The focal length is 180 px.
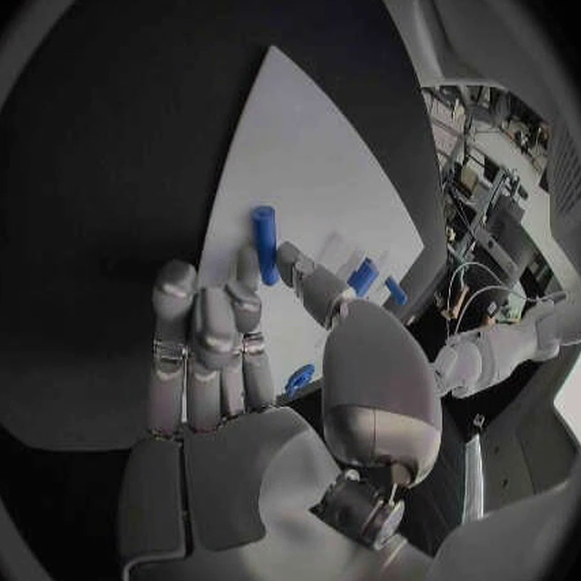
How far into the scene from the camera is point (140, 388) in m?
0.160

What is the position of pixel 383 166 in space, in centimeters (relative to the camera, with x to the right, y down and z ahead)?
(9.0, -9.5, 15.0)

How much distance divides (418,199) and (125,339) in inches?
14.38

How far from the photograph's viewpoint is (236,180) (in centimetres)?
9.9

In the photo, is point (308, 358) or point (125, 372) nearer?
point (125, 372)

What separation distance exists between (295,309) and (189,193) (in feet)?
0.490

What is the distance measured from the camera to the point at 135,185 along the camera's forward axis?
0.072m

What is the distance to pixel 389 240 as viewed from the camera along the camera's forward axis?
229mm

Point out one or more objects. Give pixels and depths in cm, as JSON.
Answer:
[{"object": "board", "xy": [297, 143], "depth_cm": 10.3}, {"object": "peg", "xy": [266, 238], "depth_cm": 11.8}]

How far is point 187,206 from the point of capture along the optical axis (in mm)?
96

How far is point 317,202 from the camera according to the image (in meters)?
0.139

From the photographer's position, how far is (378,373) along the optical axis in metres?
0.061

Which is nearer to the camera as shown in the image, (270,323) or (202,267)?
(202,267)

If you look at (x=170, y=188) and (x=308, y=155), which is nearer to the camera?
(x=170, y=188)

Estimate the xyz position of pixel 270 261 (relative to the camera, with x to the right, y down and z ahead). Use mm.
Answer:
(-15, -17, 132)

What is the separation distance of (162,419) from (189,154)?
0.361ft

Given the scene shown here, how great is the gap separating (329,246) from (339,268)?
3.6 cm

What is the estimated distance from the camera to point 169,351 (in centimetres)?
7.1
